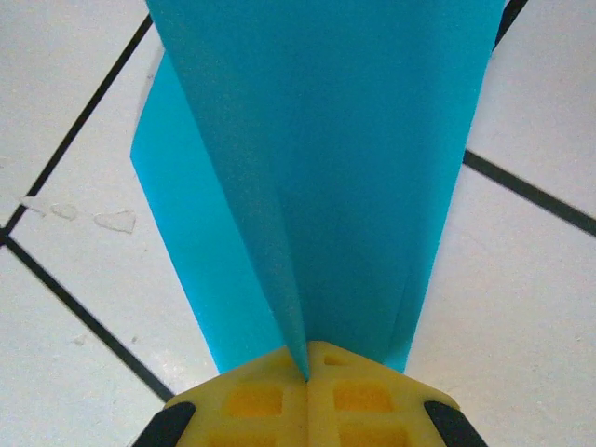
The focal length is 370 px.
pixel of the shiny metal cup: Not in frame
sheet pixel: <326, 168>
